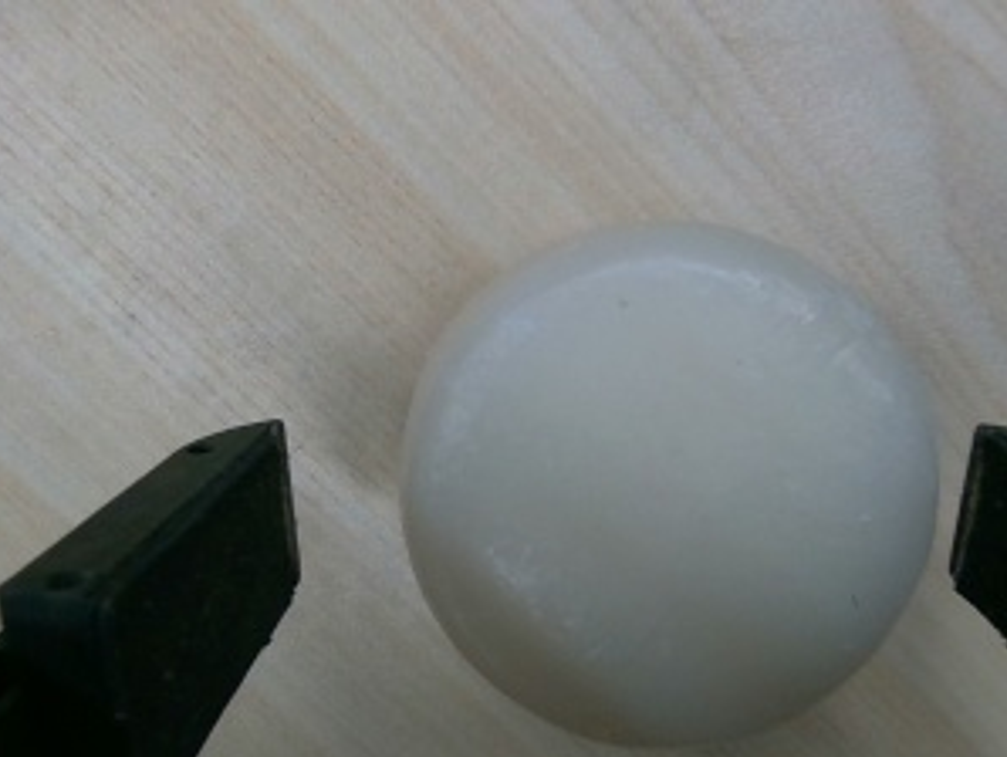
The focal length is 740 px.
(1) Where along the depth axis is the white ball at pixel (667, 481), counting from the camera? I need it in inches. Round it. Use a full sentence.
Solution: Relative to the camera, the white ball at pixel (667, 481) sits at a depth of 3 in.
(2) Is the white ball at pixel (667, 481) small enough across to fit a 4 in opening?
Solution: Yes.
